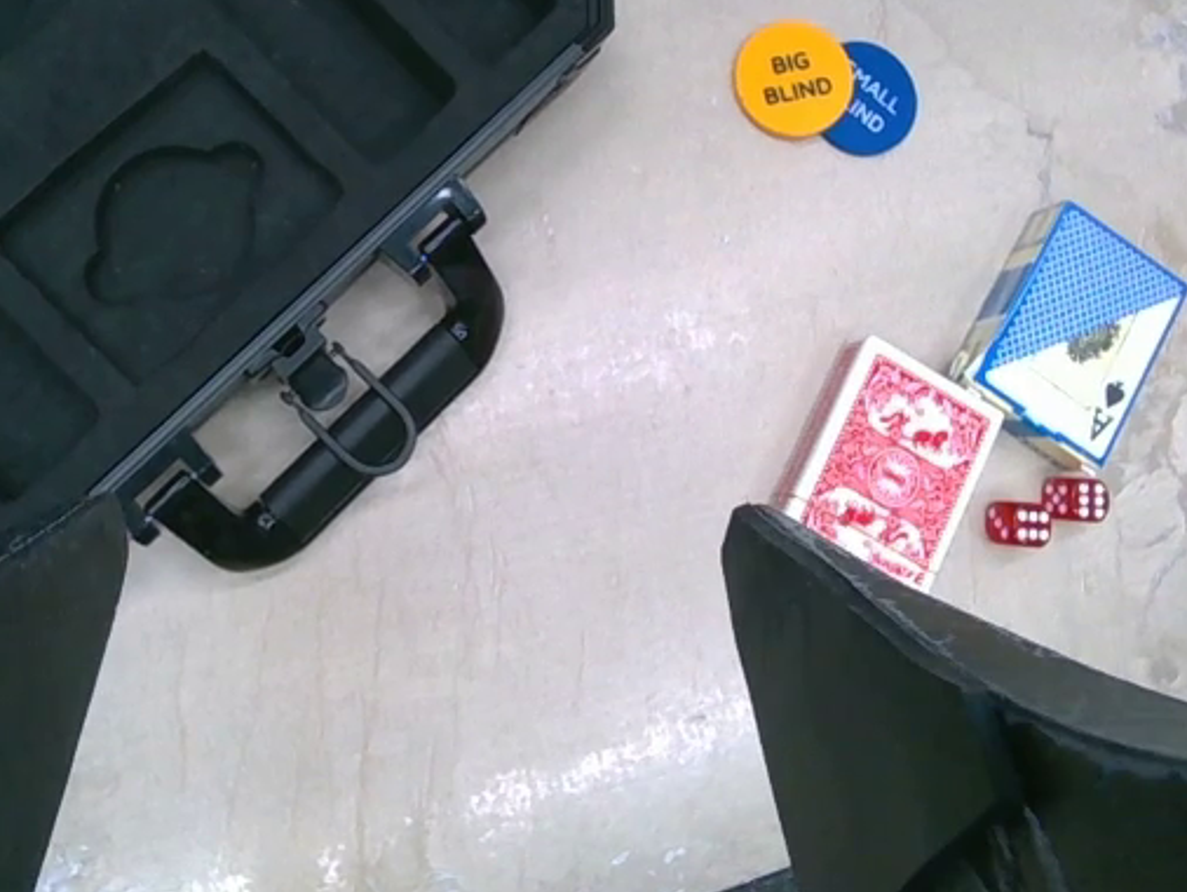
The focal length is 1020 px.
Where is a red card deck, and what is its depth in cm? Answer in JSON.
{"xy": [885, 465], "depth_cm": 38.8}
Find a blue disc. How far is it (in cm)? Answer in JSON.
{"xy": [878, 123], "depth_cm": 42.2}
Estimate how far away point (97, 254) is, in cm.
32.4
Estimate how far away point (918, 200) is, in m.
0.424
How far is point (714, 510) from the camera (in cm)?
39.5
